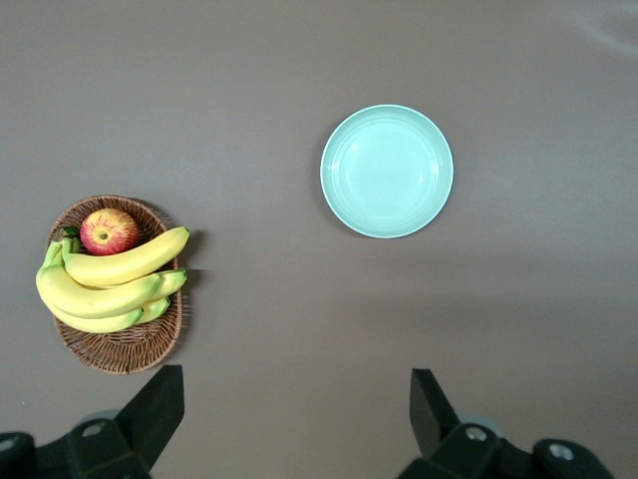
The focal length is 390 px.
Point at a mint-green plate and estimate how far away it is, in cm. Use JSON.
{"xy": [386, 160], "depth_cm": 59.7}
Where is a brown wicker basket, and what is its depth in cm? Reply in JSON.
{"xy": [134, 349], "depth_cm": 61.5}
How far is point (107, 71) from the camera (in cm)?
59.4
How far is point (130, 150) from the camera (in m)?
0.603
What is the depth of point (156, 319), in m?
0.609
